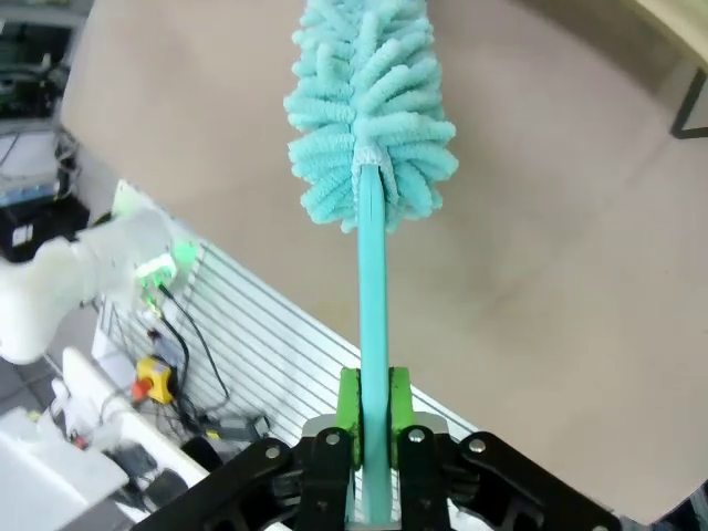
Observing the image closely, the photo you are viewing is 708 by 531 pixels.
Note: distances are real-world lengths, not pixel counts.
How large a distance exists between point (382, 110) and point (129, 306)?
0.703 metres

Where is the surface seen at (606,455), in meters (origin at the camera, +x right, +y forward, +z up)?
(0.320, 0.393, -0.226)

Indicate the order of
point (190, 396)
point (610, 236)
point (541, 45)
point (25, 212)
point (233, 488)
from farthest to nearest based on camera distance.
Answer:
point (25, 212)
point (190, 396)
point (610, 236)
point (541, 45)
point (233, 488)

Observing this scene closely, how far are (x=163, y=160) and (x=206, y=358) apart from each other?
1.387 feet

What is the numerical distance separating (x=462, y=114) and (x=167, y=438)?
0.860m

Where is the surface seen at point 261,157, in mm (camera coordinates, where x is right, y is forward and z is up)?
(-102, 430, 133)

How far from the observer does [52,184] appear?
174.9cm

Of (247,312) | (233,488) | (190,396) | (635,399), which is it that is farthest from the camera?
(190,396)

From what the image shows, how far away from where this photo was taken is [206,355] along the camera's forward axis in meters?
0.749

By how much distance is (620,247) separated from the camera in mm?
332

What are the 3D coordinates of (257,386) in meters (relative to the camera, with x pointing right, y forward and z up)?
(-0.180, 0.725, -0.212)

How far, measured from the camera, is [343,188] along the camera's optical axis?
147 mm

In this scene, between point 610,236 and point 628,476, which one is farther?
point 628,476

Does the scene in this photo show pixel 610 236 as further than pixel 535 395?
No

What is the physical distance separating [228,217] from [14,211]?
1880 millimetres

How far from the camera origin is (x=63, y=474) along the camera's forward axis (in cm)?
59.3

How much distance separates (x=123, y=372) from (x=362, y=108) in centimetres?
98.5

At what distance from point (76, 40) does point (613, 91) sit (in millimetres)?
2185

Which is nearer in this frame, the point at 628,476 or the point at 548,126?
the point at 548,126

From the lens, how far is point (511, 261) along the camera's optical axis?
0.375m

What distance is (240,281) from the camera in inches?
26.18

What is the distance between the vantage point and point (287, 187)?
1.416 ft

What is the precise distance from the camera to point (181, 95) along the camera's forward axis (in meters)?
0.441
